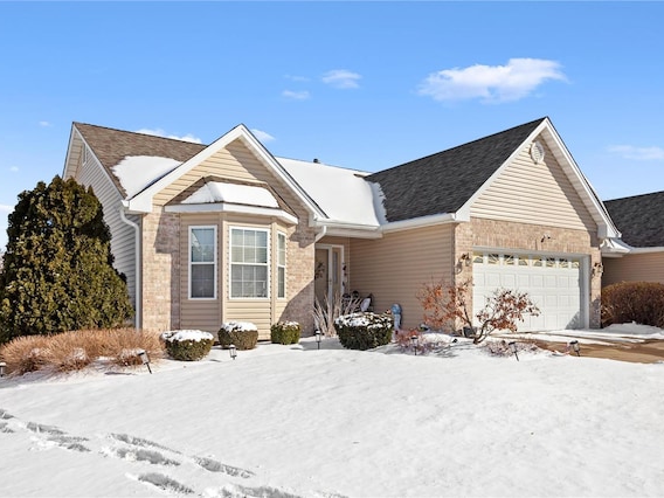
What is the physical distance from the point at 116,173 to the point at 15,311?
4800 mm

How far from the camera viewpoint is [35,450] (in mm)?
6884

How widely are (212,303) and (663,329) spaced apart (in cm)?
1391

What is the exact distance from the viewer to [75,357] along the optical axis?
11059 millimetres

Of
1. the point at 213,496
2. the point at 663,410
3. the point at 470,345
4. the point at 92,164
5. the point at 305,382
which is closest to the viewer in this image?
the point at 213,496

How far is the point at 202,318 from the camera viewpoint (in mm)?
14756

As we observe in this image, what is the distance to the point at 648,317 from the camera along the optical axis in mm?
19160

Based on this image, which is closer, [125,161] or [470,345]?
[470,345]

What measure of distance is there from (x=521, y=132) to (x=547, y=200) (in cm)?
233

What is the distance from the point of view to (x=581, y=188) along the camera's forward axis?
1919cm

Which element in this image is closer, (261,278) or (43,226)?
(43,226)

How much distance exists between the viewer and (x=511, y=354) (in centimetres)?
1148

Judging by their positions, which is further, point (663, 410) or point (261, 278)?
point (261, 278)

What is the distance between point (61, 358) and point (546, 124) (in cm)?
1442

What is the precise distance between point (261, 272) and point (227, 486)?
1021 centimetres

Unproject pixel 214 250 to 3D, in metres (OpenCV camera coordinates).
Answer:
(-2.93, 0.04, 14.85)

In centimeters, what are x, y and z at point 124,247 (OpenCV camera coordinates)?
(-562, -5, 1609)

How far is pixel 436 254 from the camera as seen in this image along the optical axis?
16.9 meters

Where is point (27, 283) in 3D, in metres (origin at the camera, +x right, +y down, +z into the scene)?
(-6.19, 0.70, 12.04)

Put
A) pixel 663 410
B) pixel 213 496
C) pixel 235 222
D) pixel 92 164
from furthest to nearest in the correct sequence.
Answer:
pixel 92 164
pixel 235 222
pixel 663 410
pixel 213 496

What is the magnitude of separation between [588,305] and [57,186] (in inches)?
633

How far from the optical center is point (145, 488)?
537 centimetres

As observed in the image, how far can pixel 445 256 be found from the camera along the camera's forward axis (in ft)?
54.3
